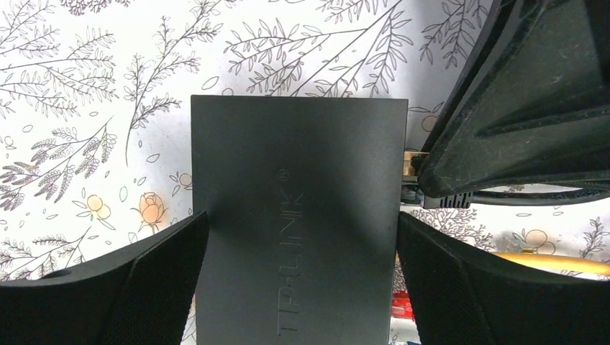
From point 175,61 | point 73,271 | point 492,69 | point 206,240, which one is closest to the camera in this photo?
point 73,271

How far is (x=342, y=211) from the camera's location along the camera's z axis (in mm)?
142

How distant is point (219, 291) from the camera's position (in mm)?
156

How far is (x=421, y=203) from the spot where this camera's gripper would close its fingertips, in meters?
0.058

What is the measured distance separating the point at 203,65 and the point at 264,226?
0.308 ft

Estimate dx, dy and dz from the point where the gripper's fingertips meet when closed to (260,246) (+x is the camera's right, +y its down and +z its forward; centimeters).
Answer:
(-2.0, 1.5, 0.1)

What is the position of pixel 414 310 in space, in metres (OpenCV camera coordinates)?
(0.043, 0.054, 0.122)

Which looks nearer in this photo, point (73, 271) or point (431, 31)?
point (73, 271)

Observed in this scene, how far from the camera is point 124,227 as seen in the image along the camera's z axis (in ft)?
0.621

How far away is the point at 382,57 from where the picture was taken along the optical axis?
15.4cm

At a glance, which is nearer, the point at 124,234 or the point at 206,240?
the point at 206,240

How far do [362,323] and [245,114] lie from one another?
11.3 cm

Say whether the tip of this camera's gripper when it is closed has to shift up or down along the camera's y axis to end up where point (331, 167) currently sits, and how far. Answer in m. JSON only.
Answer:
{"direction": "up", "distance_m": 0.023}

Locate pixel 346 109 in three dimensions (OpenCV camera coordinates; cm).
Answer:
(1.8, -2.9, 13.7)

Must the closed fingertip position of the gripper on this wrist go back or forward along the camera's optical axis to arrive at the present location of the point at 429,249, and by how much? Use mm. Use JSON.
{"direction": "back", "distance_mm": 42}

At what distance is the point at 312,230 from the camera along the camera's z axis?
14.5cm

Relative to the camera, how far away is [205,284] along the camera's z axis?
0.514ft

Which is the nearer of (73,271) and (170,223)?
(73,271)

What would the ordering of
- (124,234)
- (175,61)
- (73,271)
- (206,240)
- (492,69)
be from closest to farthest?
(73,271), (492,69), (206,240), (175,61), (124,234)

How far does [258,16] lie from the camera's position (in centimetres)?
16.0

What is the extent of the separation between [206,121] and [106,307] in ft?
0.306

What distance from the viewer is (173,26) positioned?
16.7 cm

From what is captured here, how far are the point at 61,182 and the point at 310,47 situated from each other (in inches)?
6.82

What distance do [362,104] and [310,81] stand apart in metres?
0.038

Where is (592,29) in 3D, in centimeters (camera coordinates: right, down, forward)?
(8.1, -4.1, 8.7)

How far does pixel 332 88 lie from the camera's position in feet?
0.524

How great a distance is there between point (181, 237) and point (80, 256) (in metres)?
0.132
